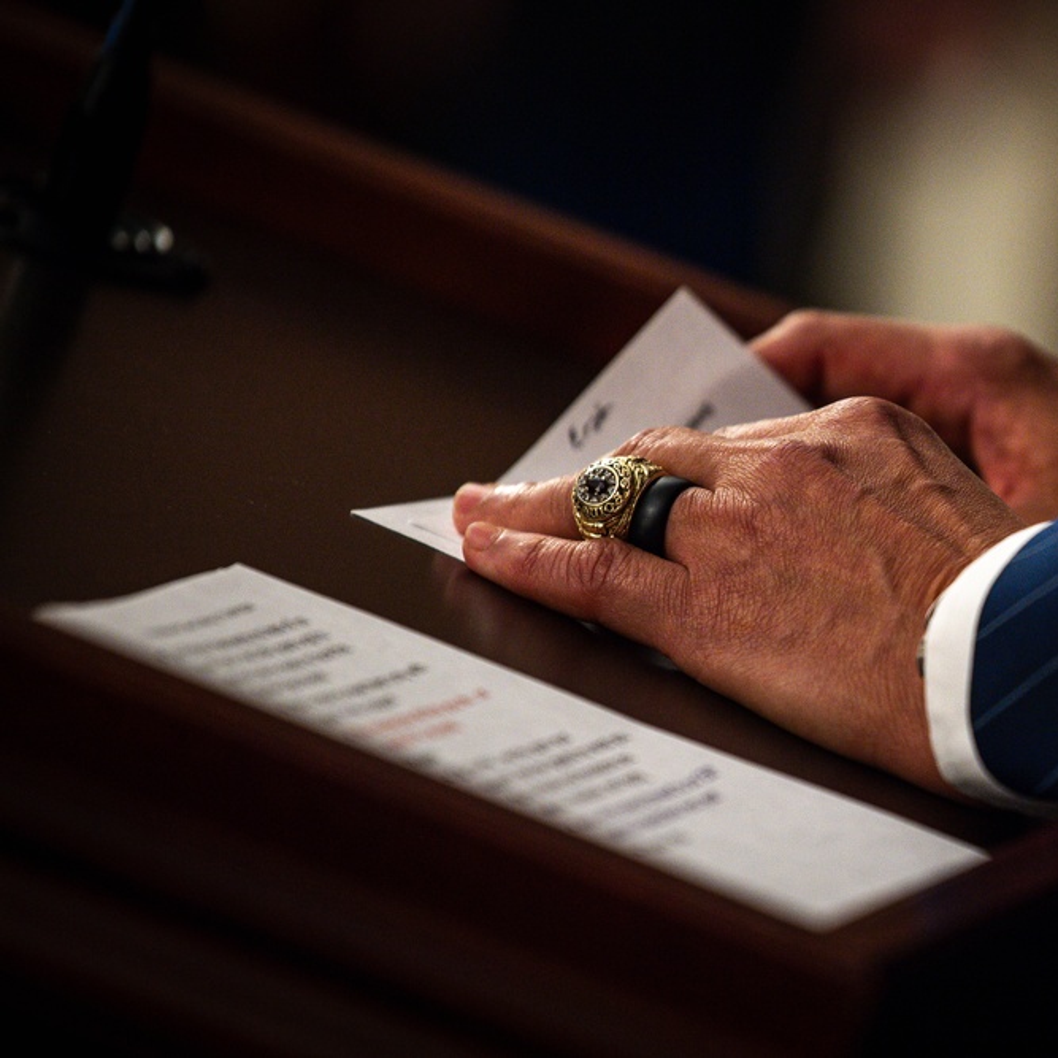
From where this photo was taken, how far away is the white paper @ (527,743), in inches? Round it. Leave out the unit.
28
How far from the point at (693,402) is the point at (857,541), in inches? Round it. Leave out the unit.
8
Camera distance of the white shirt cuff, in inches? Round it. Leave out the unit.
31
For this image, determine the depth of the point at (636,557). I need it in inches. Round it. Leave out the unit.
33
